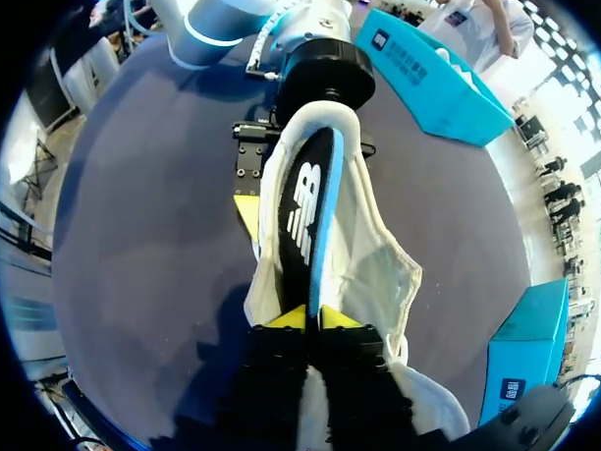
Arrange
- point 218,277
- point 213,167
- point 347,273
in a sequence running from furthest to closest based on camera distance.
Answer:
point 213,167 → point 218,277 → point 347,273

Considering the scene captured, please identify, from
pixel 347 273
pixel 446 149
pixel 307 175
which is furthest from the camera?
pixel 446 149

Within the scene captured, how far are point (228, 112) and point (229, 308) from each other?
0.775ft

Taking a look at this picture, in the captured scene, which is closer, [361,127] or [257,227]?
[257,227]

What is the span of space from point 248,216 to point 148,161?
169 millimetres

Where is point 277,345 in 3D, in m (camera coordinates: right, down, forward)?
(-0.010, 0.049, 0.075)

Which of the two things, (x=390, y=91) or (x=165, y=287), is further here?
(x=390, y=91)

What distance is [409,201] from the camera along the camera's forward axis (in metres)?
0.245

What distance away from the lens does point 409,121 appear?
31.0 centimetres

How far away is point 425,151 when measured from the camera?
0.951 ft

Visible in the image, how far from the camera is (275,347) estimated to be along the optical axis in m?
0.073

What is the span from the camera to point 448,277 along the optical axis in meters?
0.222

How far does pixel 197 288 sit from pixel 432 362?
0.941ft

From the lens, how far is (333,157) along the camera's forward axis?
100 millimetres

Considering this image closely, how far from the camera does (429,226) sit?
24.0cm

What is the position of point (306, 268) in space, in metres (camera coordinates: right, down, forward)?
(0.003, 0.023, 0.107)

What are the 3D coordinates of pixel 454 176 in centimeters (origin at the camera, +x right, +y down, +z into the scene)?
(27.5, -9.1, 29.0)

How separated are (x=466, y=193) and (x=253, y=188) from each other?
14.42 inches

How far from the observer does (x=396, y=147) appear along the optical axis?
0.273 m

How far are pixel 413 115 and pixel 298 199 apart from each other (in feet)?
1.173

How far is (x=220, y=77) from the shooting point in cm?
25.9

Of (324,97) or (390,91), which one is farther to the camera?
(390,91)

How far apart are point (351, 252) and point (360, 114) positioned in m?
0.242
